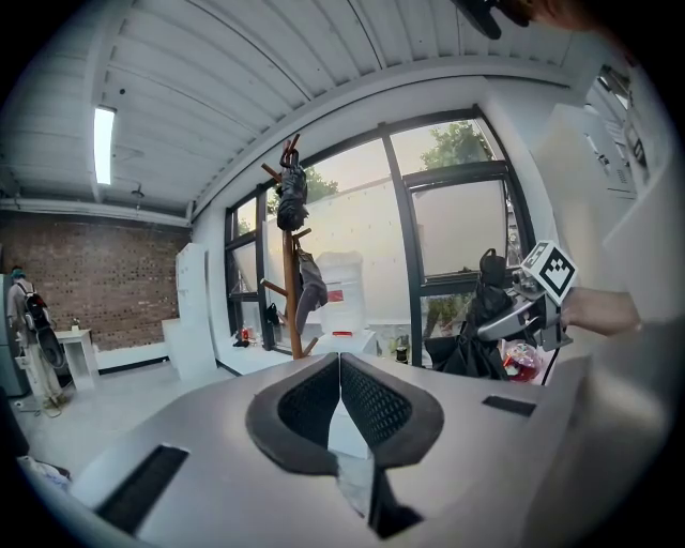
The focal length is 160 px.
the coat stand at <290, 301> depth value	47 centimetres.
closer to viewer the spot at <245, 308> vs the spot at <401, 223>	The spot at <401, 223>.
